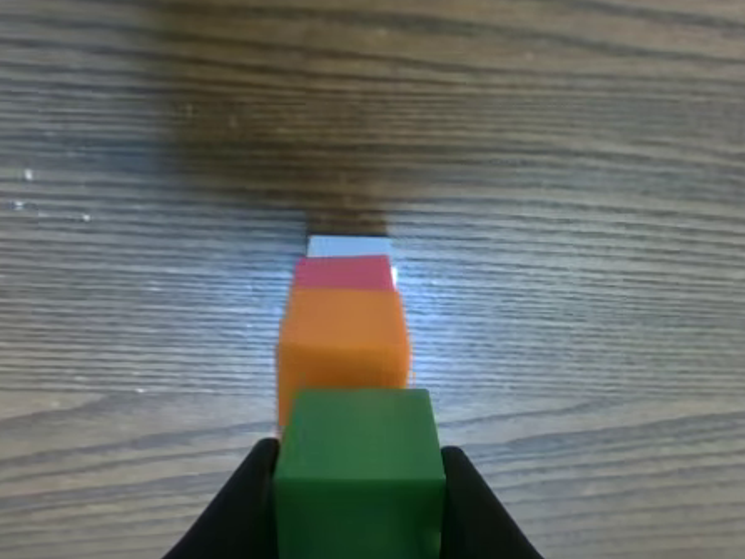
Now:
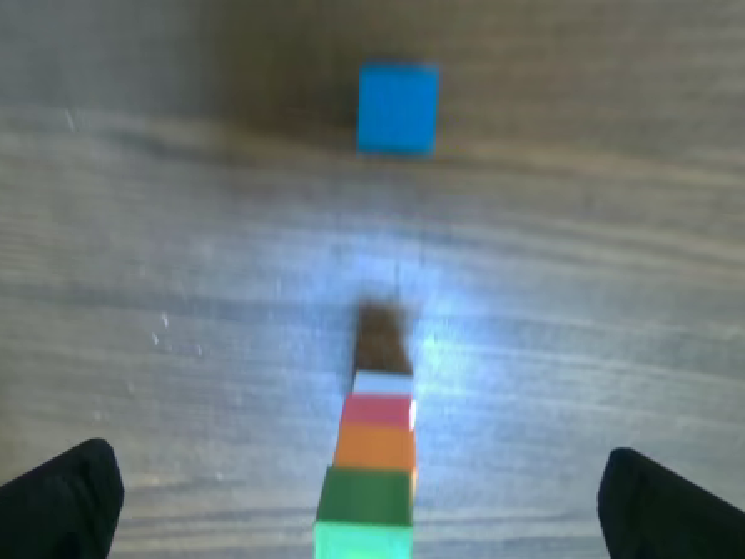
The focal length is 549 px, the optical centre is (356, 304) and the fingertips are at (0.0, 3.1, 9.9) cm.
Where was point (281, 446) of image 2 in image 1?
[218, 345]
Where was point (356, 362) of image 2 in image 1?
[309, 229]
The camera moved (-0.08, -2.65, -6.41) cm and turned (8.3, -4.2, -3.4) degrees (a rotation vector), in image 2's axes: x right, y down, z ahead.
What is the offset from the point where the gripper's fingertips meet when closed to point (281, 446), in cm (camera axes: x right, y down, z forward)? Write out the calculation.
In image 1: (218, 345)
Lens distortion: small
With the camera's turn undone = (218, 345) rotated by (-8.3, 4.2, 3.4) degrees = (253, 418)
Parallax in x = 253 - 281 = -28 px
Pixels from centre = 253 - 356 = -103 px
Depth = (focal length * move right - pixels from centre * move ahead) / parallax = (549 * (-0.08) - (-103) * (-6.41)) / (-28) = (-43.92 - 660.23) / (-28) = -704.15 / (-28) = 25.1 cm
Right of the camera = (x - centre x) * depth / focal length = (281 - 356) * 25.1 / 549 = -3.4 cm
Down from the camera = (y - centre y) * depth / focal length = (446 - 304) * 25.1 / 549 = 6.5 cm
Offset = (right, down, depth) - fingertips = (-3.4, 6.5, 25.1) - (0.0, 3.1, 9.9) = (-3.4, 3.4, 15.2) cm
Between the fingers? no
